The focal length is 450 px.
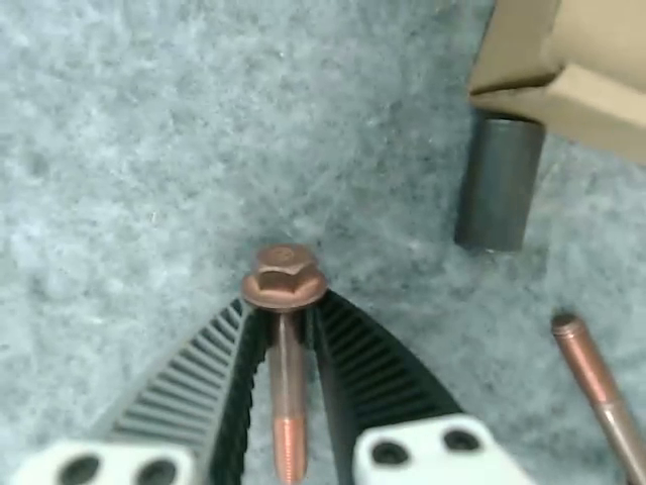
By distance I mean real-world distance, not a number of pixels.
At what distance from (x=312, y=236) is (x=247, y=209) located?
0.062ft

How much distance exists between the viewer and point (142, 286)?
126mm

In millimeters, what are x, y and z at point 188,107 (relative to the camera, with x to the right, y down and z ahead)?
(-34, -36, 118)

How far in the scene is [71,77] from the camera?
11.7 cm

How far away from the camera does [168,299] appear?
0.127 m

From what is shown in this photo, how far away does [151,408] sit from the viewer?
0.277 feet

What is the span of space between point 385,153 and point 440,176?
0.017 meters

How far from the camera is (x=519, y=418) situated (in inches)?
5.48

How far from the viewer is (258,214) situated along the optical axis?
0.406 ft

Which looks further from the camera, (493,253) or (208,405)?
(493,253)

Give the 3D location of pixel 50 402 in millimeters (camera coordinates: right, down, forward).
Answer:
(-77, 45, 131)

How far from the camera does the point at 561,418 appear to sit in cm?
13.9

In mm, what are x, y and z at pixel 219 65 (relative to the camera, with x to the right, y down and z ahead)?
(-26, -46, 117)

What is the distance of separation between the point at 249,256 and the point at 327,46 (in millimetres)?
58

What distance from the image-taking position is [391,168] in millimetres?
123

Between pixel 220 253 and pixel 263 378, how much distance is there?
0.038m

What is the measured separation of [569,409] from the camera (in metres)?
0.139

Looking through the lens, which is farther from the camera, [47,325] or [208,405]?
[47,325]

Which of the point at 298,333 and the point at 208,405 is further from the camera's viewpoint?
the point at 298,333

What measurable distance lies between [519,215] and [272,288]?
6.7 centimetres

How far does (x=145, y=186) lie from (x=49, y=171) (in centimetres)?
2.5
